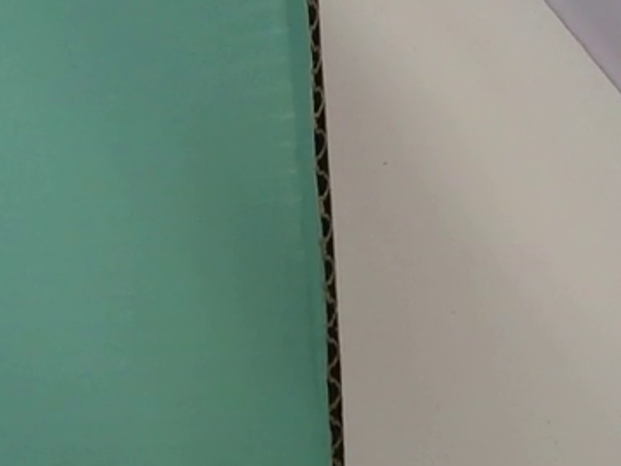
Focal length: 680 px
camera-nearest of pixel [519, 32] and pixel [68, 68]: pixel [68, 68]
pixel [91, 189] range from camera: 117 mm
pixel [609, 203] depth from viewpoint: 388 mm
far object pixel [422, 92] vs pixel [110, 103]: pixel [422, 92]
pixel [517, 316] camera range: 322 mm
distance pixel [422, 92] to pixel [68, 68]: 270 mm
